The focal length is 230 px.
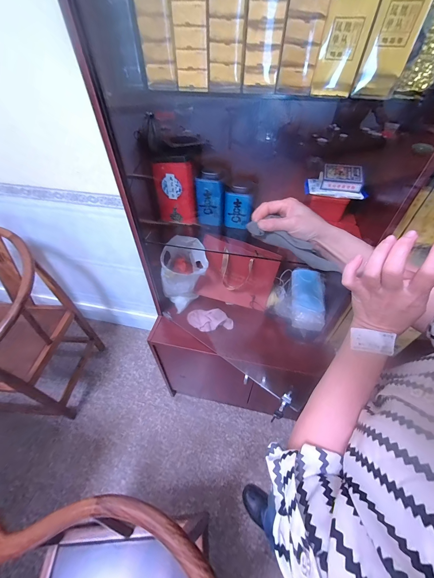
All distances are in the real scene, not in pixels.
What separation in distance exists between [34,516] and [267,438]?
0.98 m

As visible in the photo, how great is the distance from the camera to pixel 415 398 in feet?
0.76

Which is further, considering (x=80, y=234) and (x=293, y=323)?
(x=80, y=234)

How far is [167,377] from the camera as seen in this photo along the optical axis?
1022 millimetres

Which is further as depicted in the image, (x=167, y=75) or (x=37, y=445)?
(x=37, y=445)

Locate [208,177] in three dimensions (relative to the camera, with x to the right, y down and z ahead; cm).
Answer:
(-2.3, -30.2, 62.9)

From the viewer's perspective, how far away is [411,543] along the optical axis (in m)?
0.15

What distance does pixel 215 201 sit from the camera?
26.19 inches

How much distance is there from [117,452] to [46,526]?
0.72 metres

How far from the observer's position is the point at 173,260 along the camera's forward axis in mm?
836

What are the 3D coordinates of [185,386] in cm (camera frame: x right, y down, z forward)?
(-15.2, 46.7, 111.4)

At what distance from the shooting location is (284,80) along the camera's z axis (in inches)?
15.87

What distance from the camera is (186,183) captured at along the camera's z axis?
63.7 centimetres

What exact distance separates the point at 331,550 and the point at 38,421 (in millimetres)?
1426

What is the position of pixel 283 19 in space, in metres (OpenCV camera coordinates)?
(0.101, -0.411, 0.353)

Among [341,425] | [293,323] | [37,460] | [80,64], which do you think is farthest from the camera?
[37,460]

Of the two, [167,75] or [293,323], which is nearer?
[167,75]

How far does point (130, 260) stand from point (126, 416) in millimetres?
783

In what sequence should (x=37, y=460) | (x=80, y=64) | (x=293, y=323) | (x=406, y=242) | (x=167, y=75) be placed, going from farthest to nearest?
(x=37, y=460) > (x=293, y=323) > (x=167, y=75) > (x=80, y=64) > (x=406, y=242)

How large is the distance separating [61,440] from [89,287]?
74.8cm

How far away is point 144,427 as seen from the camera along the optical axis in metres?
1.14

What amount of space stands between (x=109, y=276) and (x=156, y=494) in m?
0.99

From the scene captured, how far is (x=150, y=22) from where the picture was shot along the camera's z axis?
1.255 feet
